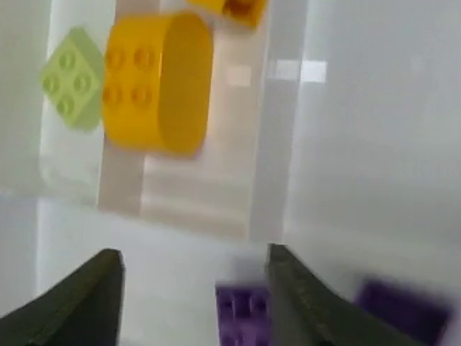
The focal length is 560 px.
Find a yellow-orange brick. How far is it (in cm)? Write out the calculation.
Position in the image: (160, 82)
Edges: (151, 151), (163, 14)
Span in the image = sqrt((163 - 151)^2 + (151 - 14)^2) = 138 px
True span: about 5.8 cm
Depth = focal length * true span / span in the image = 560 * 5.8 / 138 = 23.5 cm
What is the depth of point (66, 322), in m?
0.10
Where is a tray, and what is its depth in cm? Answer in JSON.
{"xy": [436, 58], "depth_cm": 20.6}
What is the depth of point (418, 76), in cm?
21.0
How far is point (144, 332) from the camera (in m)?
0.29
